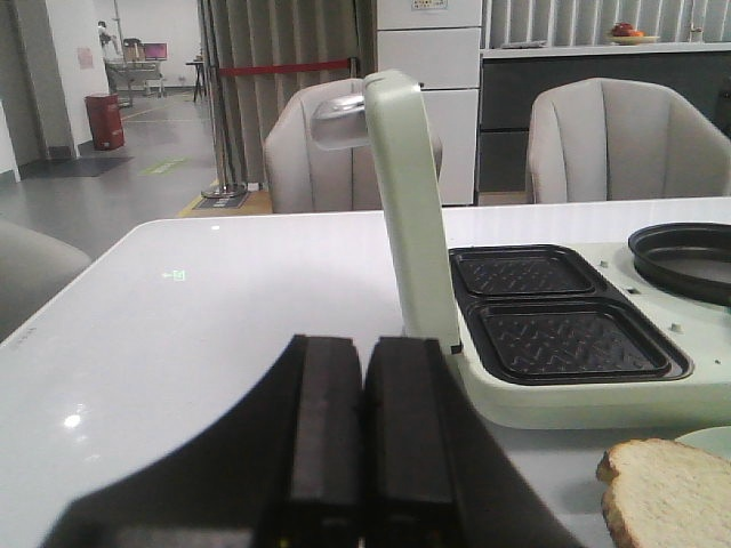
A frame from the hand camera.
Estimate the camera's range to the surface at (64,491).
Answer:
The camera is 36.3 cm from the surface at (64,491).
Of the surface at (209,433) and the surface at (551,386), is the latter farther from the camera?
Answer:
Yes
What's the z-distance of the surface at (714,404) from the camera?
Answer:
36.2 cm or so.
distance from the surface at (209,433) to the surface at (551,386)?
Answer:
Approximately 31.4 cm.
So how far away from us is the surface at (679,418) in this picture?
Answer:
It's 36.7 cm away.
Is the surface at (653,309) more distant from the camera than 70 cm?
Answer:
No
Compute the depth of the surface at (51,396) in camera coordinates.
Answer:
About 46.5 cm.
